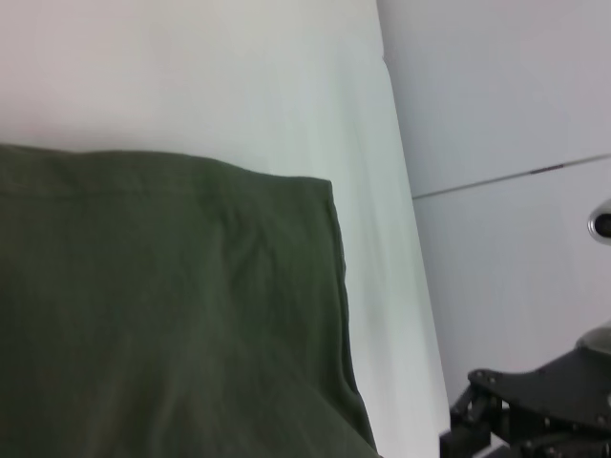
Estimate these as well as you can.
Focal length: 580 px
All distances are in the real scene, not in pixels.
**The point at (x=158, y=101) is how far from the point at (x=359, y=126)?**
37.6 cm

**Based on this photo, what's the distance between the point at (x=496, y=263) and the point at (x=24, y=28)?**
69.2 cm

**Which is the more faraway one, the point at (x=496, y=263) or the point at (x=322, y=50)?**
the point at (x=496, y=263)

**I wonder if the point at (x=280, y=128) is further away from the camera than the point at (x=158, y=101).**
yes

**Checking: how far is the point at (x=280, y=128) from the point at (x=243, y=65)?**
5.8 cm

**Are the camera and the point at (x=243, y=65) separated by more than 20 cm?**
yes

